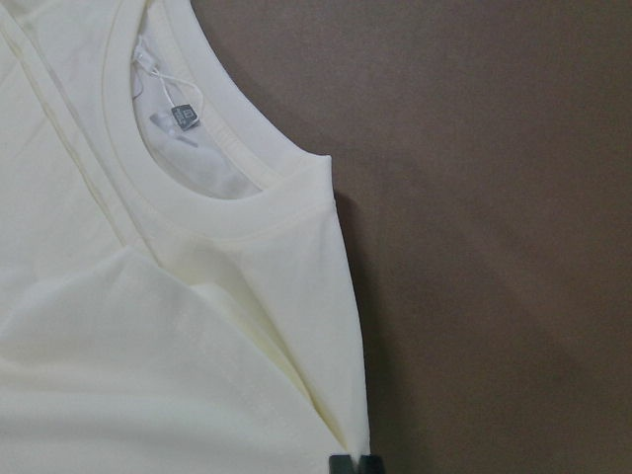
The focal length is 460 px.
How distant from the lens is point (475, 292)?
0.211m

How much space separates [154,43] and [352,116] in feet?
0.458

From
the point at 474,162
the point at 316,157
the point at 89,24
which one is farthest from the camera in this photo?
the point at 89,24

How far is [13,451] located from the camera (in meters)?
0.265

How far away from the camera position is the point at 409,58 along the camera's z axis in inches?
9.25

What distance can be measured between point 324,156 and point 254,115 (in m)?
0.051

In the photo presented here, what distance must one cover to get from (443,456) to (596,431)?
0.064 meters

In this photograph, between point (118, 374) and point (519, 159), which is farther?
point (118, 374)

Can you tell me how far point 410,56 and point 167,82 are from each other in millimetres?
146

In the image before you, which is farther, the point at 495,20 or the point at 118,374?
the point at 118,374

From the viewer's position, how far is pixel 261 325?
22.4 cm

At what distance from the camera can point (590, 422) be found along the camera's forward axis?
0.624 feet

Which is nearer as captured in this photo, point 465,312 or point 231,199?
point 465,312

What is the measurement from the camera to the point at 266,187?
0.814ft

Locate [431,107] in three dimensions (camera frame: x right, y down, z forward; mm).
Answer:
(57, -64, 228)

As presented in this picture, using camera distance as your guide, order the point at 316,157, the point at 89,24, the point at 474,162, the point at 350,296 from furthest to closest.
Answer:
the point at 89,24, the point at 316,157, the point at 474,162, the point at 350,296

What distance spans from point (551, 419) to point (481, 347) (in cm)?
4.0

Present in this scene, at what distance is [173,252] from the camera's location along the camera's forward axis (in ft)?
0.854

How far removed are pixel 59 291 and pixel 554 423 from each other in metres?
0.263

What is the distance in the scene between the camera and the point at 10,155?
0.307m

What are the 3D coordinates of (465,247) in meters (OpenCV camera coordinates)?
(0.070, 0.006, 0.215)

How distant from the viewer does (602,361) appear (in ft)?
0.629

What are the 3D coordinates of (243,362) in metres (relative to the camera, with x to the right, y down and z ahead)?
(-0.035, 0.060, 0.215)
